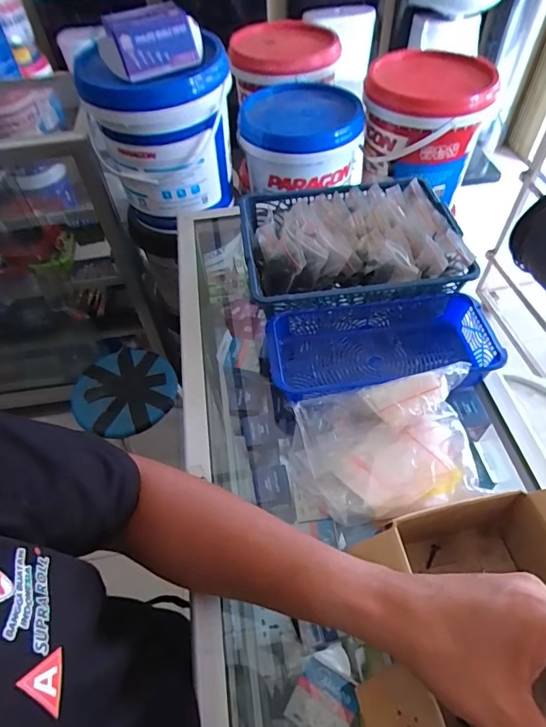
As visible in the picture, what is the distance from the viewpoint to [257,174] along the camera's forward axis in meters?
1.086

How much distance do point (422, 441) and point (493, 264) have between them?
5.776ft

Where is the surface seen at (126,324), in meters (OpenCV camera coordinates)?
(-0.533, -0.143, 1.602)

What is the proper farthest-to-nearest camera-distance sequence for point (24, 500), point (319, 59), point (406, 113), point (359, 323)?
point (319, 59) → point (406, 113) → point (359, 323) → point (24, 500)

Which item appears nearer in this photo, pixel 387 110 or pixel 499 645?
pixel 499 645

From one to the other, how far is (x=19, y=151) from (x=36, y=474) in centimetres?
111.5

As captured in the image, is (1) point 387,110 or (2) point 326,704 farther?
(1) point 387,110

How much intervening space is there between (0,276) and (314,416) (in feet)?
4.400

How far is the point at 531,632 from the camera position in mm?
235

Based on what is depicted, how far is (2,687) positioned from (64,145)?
3.691ft

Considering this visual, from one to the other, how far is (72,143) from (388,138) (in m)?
0.750

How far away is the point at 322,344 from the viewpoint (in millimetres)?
612

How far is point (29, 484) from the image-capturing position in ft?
0.943

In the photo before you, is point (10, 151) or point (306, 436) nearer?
point (306, 436)

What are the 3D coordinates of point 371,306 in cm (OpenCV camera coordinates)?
(12.7, -7.3, 56.7)

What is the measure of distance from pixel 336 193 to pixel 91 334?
48.73 inches

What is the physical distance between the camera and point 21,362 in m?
1.665

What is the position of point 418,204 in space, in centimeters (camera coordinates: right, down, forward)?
(22.1, -24.2, 66.7)

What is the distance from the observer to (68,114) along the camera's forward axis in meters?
2.315

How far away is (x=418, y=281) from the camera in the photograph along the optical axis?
1.797 ft

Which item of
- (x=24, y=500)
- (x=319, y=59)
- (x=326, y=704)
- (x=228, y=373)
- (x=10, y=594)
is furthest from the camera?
(x=319, y=59)

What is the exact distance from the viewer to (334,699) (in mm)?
451

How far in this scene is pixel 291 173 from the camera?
1.054 metres
